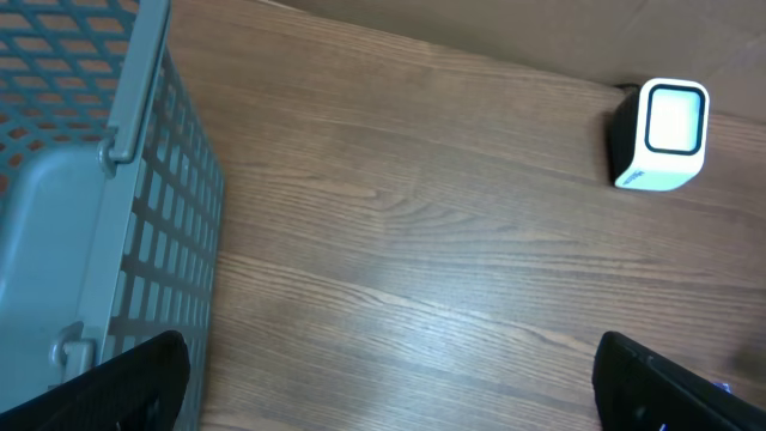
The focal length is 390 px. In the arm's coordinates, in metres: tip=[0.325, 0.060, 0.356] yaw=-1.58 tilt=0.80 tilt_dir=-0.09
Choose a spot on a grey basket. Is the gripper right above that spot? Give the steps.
Grey basket: pixel (113, 178)
Where the gripper would land: (355, 352)
Offset right in the picture ≈ -0.139 m
Offset up in the picture ≈ 0.088 m
Picture right, in the arm's axes = (cos(yaw), sin(yaw)) = (cos(-1.58), sin(-1.58)) = (-0.009, -1.000)
Picture up, in the arm's axes = (-sin(yaw), cos(yaw)) = (1.000, -0.009)
Move = offset right * picture right + offset up * picture up = -0.139 * (-0.009, -1.000) + 0.088 * (1.000, -0.009) = (0.089, 0.138) m
Goal = tip + move = (0.325, 0.060) + (0.089, 0.138) = (0.414, 0.198) m
Length of the move = sqrt(0.089^2 + 0.138^2) = 0.164 m
Lined up (within 0.02 m)? 0.164 >= 0.02, so no
